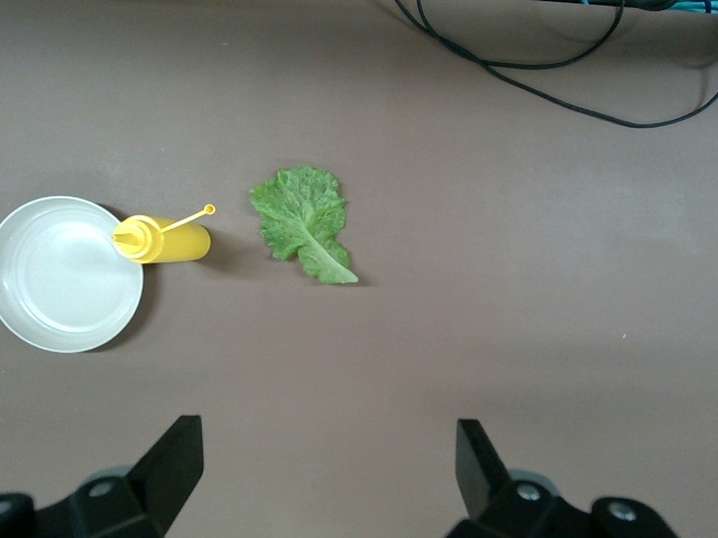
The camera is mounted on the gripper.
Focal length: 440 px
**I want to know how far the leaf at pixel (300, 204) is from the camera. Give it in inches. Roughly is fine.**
21 in

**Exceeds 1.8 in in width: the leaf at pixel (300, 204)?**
yes

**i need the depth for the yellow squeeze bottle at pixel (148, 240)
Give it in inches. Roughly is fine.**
16 in

